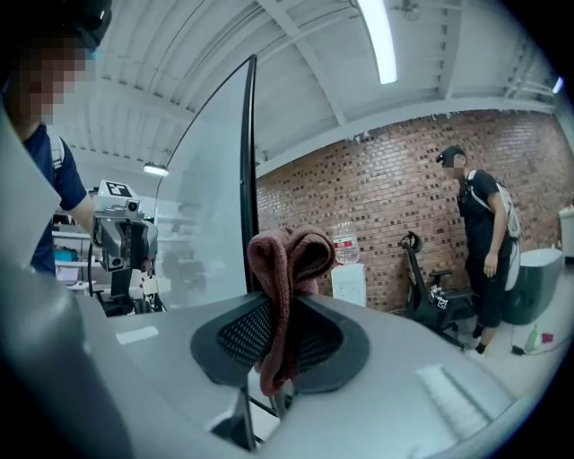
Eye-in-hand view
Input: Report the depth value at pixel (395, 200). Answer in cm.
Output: Around 116 cm
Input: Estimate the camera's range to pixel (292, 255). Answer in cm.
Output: Around 10 cm
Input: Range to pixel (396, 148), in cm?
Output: Around 112 cm
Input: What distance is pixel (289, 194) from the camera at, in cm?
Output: Around 188 cm
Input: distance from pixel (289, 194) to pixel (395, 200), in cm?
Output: Around 132 cm
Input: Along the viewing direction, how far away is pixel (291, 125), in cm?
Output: Around 167 cm
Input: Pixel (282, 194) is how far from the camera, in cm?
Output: Around 194 cm
